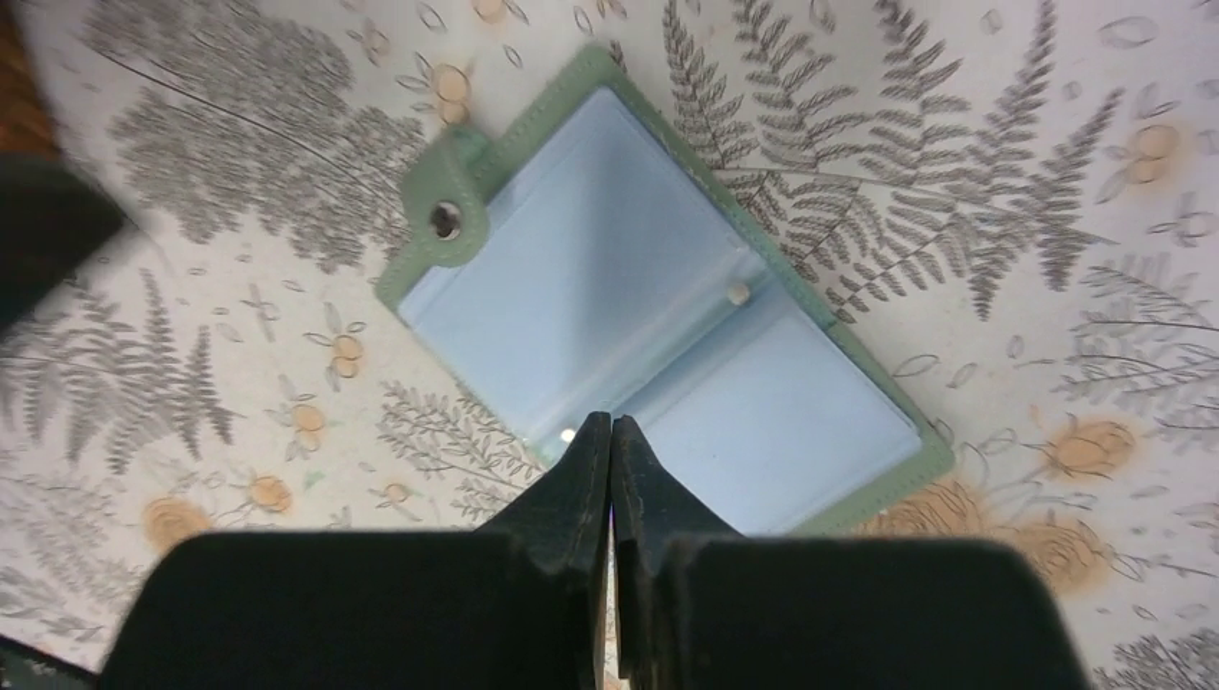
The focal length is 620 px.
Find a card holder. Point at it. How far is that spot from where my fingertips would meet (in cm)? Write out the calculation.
Where the fingertips would meet: pixel (612, 428), depth ≈ 14.9 cm
Card holder: pixel (598, 291), depth ≈ 18.7 cm
Ahead = object depth - fingertip depth = 18.7 - 14.9 = 3.8 cm
Right of the fingertips ≈ -0.4 cm
Down from the fingertips ≈ -3.7 cm
Total distance = √(ahead² + right² + down²) = √(3.8² + (-0.4)² + (-3.7)²) = 5.3 cm
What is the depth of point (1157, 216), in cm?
15.4
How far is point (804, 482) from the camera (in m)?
0.194
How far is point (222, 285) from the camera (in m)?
0.217
